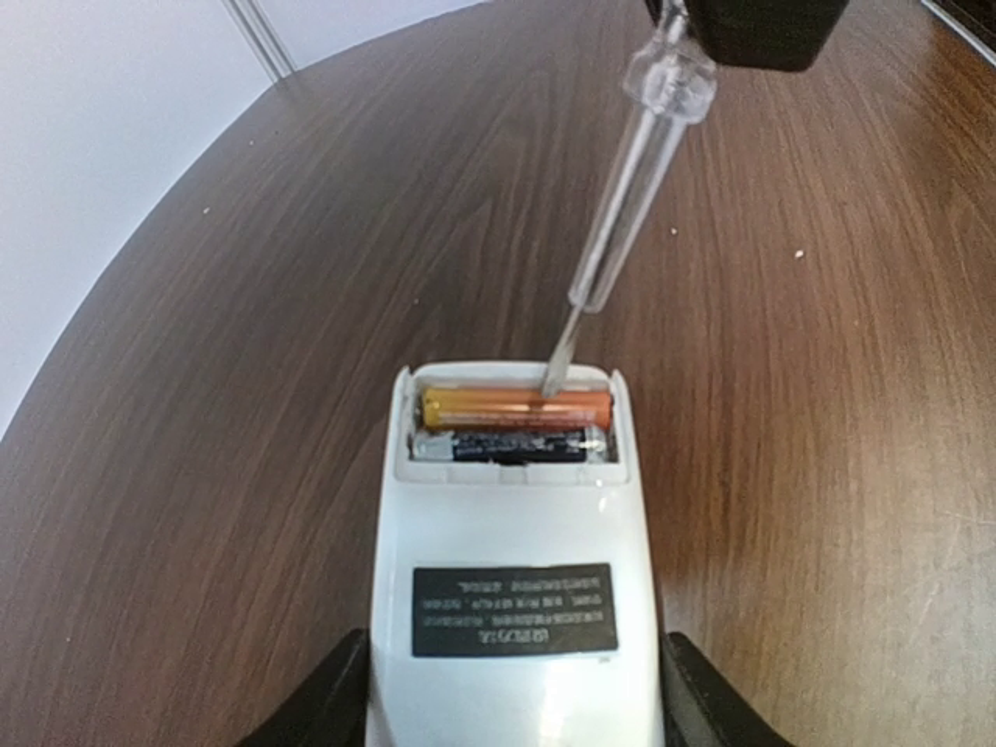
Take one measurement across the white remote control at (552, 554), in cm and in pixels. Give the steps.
Actual size ≈ 5.3 cm
Opposite edges: (375, 554), (649, 554)
Size in pixels = 649 - 375 = 274 px
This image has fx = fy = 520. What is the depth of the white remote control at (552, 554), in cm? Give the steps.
Depth = focal length × actual size / size in pixels = 520 × 5.3 / 274 = 10.1 cm
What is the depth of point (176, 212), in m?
0.389
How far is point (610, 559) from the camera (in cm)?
9.4
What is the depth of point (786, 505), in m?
0.105
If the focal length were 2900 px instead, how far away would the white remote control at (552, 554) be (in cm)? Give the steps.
Depth = focal length × actual size / size in pixels = 2900 × 5.3 / 274 = 56.1 cm
